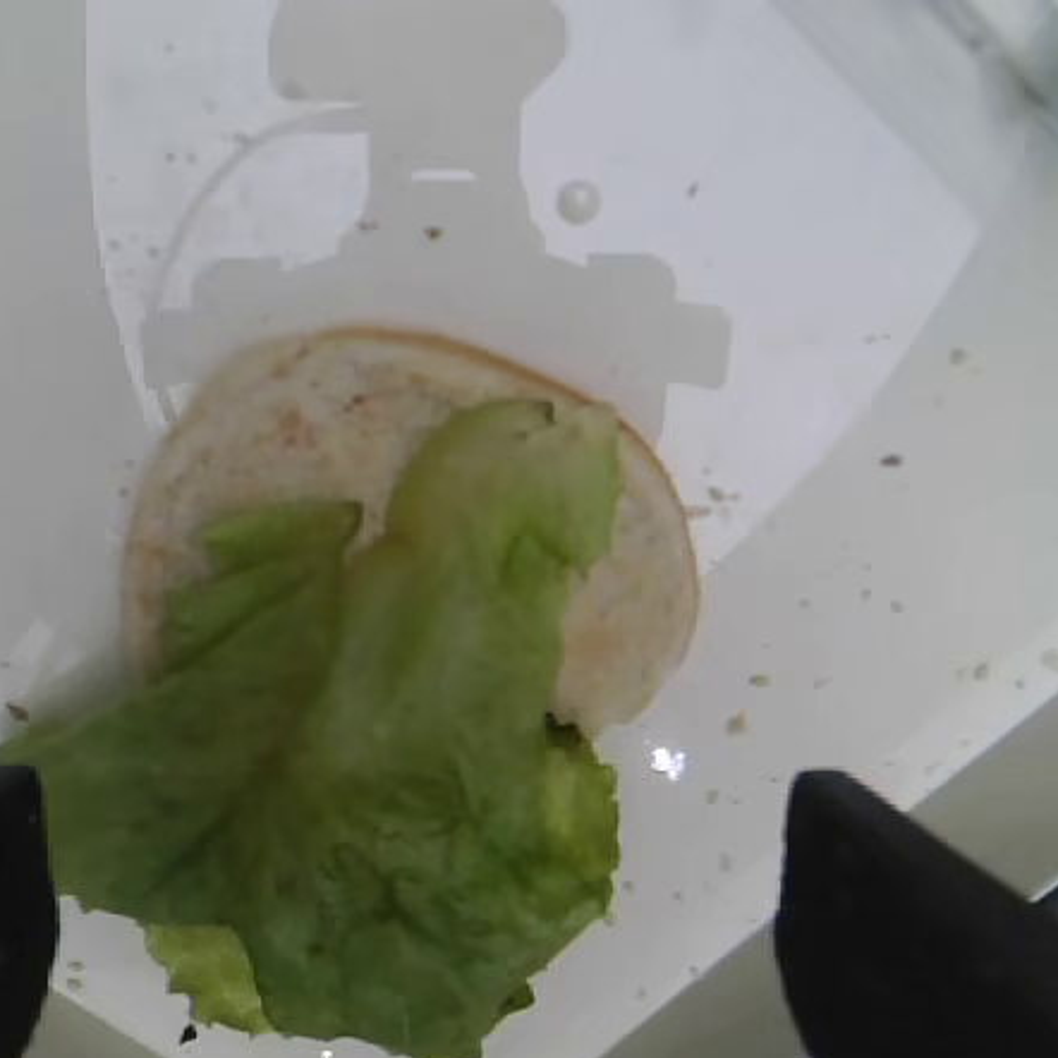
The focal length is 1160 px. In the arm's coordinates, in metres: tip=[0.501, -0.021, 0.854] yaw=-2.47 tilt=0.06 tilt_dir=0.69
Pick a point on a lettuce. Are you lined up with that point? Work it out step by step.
Lettuce: pixel (345, 819)
Where the gripper would land: (435, 628)
Offset right in the image ≈ -0.013 m
Offset up in the image ≈ -0.033 m
Image right, in the arm's axes = (cos(yaw), sin(yaw)) = (cos(-2.47), sin(-2.47)) = (-0.783, -0.622)
Image up, in the arm's axes = (-sin(yaw), cos(yaw)) = (0.622, -0.783)
Move = offset right × image right + offset up × image up = -0.013 × (-0.783, -0.622) + (-0.033) × (0.622, -0.783) = (-0.010, 0.034) m
New position = tip + move = (0.501, -0.021) + (-0.010, 0.034) = (0.491, 0.013) m
Length of the move = √((-0.010)² + 0.034²) = 0.035 m
Lined up (within 0.02 m)? 0.035 ≥ 0.02, so no
